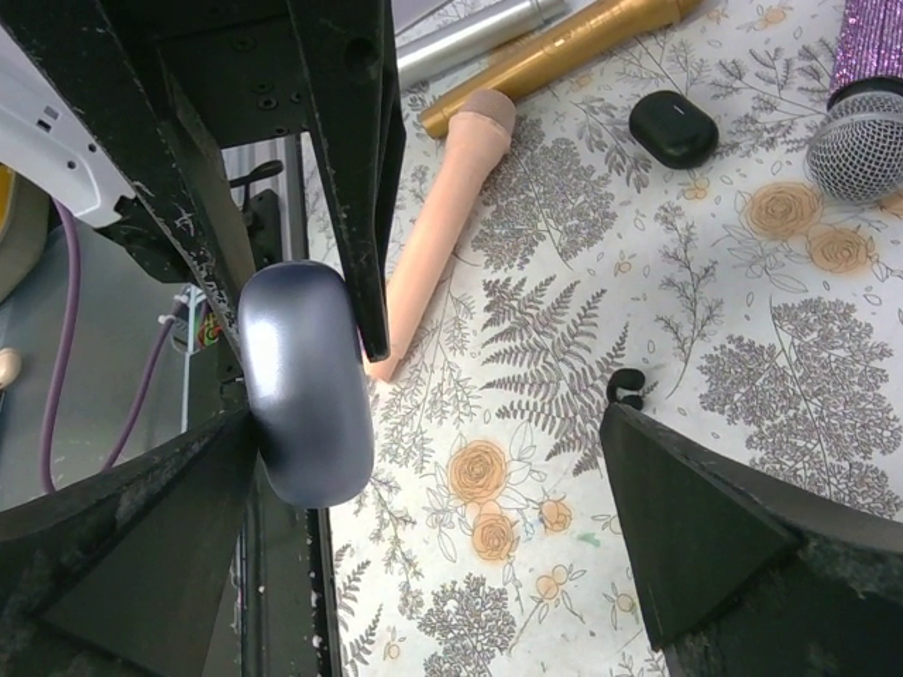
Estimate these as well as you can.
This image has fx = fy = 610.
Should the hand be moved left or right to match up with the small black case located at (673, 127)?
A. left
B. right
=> B
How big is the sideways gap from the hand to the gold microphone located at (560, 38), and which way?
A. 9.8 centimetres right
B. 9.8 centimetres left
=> A
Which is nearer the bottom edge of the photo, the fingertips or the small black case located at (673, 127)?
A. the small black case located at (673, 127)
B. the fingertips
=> B
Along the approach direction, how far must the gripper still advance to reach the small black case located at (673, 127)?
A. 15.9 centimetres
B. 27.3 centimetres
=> B
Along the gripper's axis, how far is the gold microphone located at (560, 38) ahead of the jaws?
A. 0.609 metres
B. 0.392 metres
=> B
